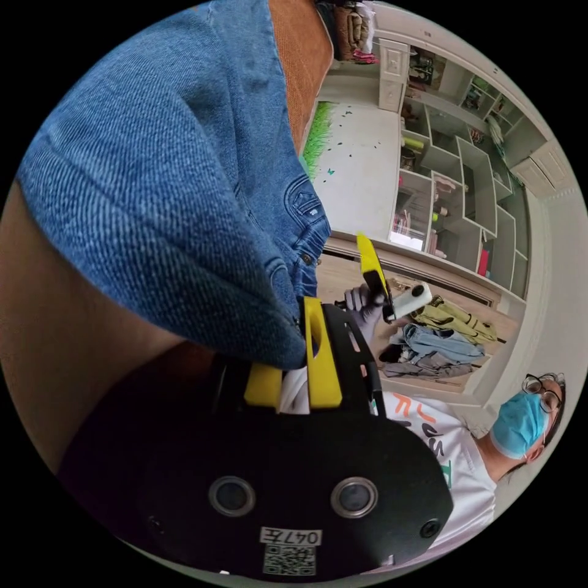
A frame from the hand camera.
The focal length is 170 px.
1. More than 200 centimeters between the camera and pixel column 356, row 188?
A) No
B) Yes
A
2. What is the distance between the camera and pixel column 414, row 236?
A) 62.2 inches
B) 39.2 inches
A
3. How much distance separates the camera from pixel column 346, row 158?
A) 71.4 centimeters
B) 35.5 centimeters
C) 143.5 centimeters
C
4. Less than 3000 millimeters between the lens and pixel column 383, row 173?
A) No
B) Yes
B
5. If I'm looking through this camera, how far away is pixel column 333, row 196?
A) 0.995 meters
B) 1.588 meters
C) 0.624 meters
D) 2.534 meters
B
